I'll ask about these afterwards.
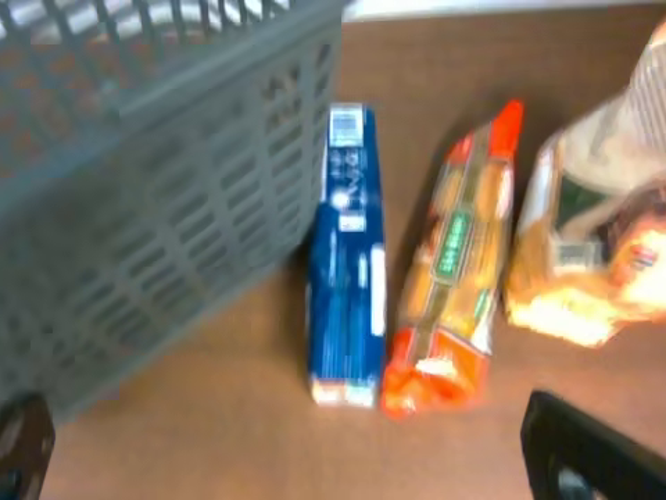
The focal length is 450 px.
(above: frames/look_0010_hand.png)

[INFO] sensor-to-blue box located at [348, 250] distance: 0.375 m
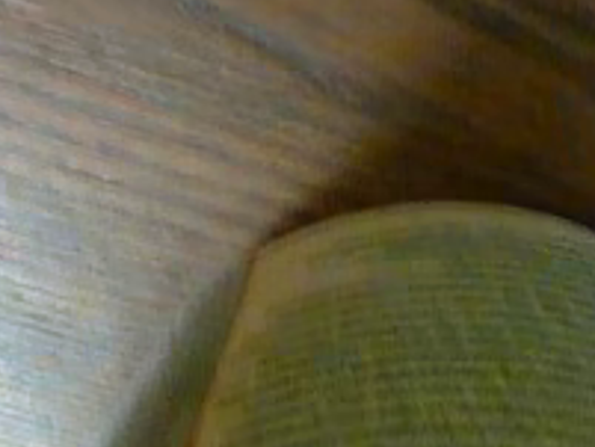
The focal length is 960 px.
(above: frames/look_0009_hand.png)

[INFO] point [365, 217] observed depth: 0.094 m
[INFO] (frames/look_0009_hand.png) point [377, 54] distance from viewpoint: 0.089 m
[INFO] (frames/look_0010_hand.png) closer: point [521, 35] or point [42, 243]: point [42, 243]
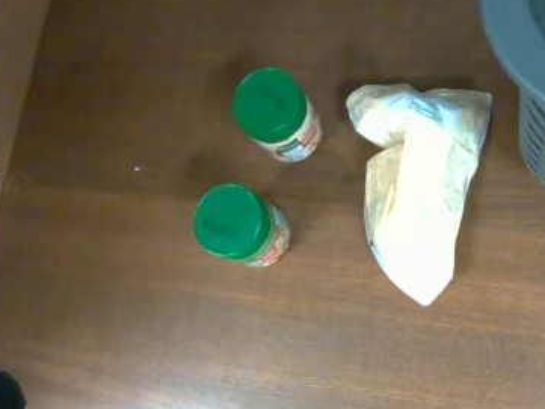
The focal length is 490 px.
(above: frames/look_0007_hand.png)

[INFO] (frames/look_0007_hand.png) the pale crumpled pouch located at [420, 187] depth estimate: 0.414 m
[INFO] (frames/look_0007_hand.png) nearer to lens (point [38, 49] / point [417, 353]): point [417, 353]
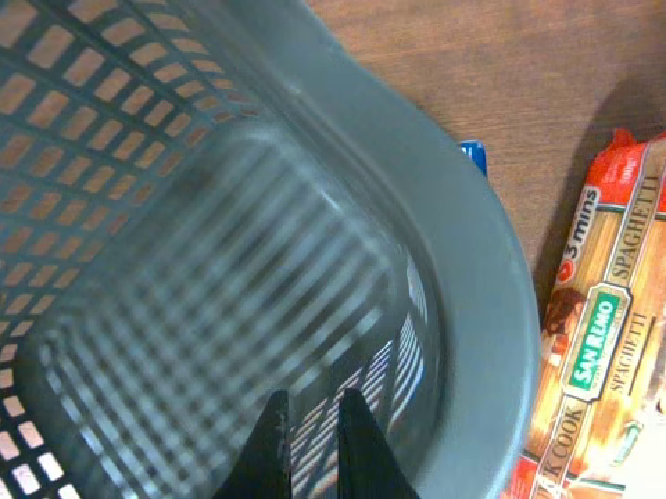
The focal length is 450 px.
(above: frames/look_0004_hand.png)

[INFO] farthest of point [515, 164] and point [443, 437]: point [515, 164]
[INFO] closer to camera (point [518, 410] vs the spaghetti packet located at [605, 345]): point [518, 410]
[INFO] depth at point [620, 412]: 0.296 m
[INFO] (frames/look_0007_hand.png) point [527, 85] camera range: 0.185 m
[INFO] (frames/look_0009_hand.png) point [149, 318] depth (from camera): 0.104 m
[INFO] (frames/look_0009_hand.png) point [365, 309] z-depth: 0.081 m
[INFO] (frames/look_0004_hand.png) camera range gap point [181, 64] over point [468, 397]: 0.214 m
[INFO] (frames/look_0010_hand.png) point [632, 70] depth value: 0.566 m
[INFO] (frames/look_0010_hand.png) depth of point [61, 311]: 0.237 m
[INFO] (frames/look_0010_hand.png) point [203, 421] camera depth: 0.378 m
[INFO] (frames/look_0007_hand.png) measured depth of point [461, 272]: 0.434 m
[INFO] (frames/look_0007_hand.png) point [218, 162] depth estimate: 0.560 m
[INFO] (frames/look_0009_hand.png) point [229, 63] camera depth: 0.092 m
